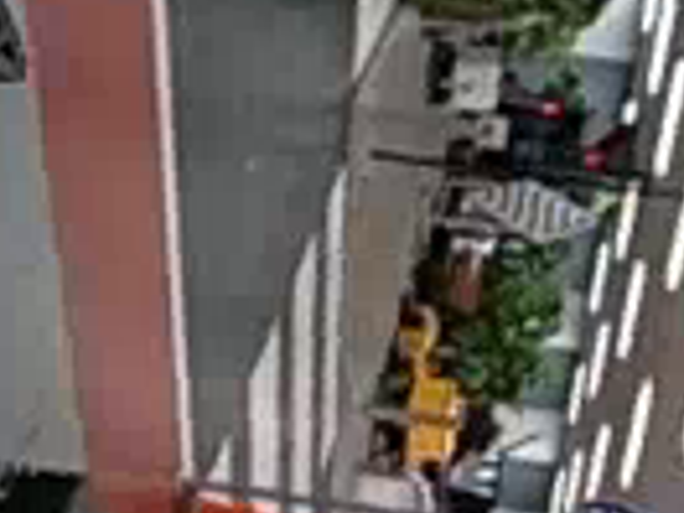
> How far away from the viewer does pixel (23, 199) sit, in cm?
272.7 cm
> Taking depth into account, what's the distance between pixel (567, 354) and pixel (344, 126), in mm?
6320 mm
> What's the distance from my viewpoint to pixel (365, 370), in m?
9.013 m
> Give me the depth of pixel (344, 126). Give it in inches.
277.6 in
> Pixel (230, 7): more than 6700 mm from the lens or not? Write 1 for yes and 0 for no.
0
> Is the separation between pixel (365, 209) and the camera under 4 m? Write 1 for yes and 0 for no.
0
